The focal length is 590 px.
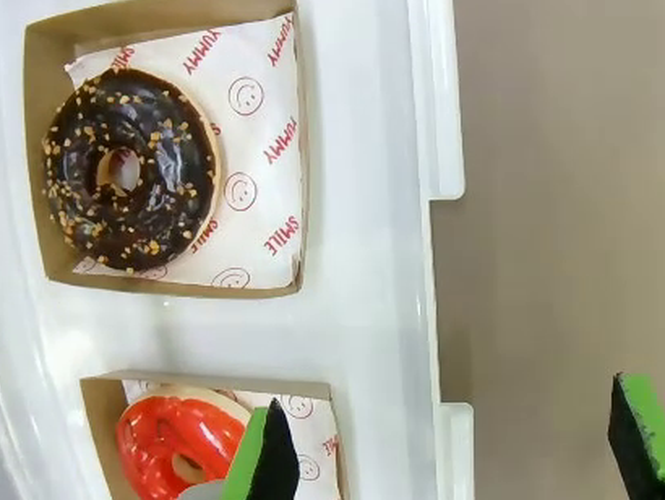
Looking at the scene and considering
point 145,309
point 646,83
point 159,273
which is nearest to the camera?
point 646,83

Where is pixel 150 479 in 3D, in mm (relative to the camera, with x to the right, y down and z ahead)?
(-102, 125, 296)

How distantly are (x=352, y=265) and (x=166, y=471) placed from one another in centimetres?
15.1

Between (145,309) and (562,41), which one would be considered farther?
(145,309)

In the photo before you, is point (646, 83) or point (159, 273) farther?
point (159, 273)

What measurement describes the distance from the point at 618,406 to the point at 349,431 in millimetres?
186

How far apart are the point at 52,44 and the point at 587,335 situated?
0.303 metres

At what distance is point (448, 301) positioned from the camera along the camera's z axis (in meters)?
0.276

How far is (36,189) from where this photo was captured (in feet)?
0.896

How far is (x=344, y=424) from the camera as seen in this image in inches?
11.59

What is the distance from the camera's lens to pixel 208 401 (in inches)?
11.18

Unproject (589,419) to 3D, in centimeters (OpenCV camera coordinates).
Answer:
(13.3, 9.0, 27.9)

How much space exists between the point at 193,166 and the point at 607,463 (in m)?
0.264

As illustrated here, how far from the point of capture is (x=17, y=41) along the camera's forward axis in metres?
0.283

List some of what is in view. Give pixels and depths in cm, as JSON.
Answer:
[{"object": "chocolate donut", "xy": [130, 172], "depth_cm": 26.6}]

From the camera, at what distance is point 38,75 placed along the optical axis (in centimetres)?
26.1

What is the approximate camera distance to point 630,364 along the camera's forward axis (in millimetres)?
267

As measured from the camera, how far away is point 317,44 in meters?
0.251
